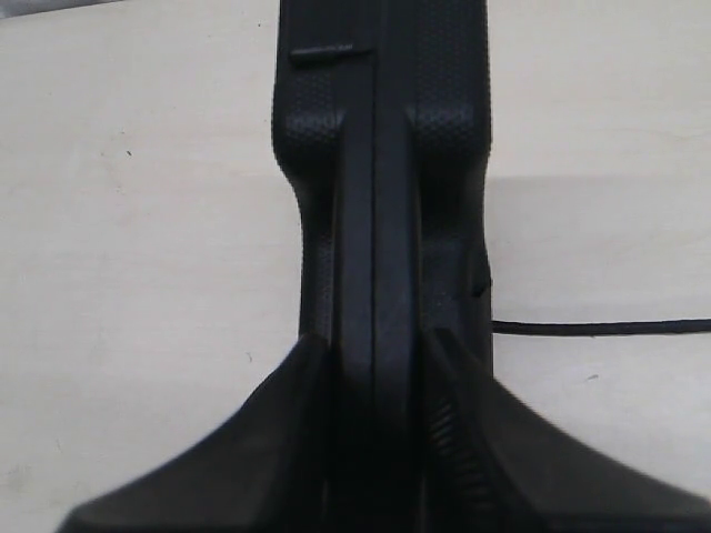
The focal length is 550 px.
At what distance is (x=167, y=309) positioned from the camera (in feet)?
1.238

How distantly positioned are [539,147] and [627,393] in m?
0.158

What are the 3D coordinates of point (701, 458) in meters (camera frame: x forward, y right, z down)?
(0.286, 0.180, 0.111)

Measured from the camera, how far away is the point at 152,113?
0.434 meters

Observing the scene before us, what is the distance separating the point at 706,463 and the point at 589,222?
0.142m

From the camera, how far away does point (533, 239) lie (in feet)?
1.113

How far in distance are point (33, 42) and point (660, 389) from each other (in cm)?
54.8

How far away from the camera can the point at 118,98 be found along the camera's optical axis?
1.464ft

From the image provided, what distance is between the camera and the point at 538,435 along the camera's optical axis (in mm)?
74

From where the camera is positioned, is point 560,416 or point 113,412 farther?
point 113,412

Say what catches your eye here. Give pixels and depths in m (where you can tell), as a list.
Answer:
- case [378,133]: 0.126 m
- cord [600,327]

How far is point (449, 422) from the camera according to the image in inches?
3.55

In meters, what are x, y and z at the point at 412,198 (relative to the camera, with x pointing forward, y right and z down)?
(0.124, 0.013, -0.010)

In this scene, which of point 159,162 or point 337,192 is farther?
point 159,162

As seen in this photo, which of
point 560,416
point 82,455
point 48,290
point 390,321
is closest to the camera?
point 390,321

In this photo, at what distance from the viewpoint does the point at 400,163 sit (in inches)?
4.85

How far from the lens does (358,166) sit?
12.4cm

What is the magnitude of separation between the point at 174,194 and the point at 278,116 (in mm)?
296
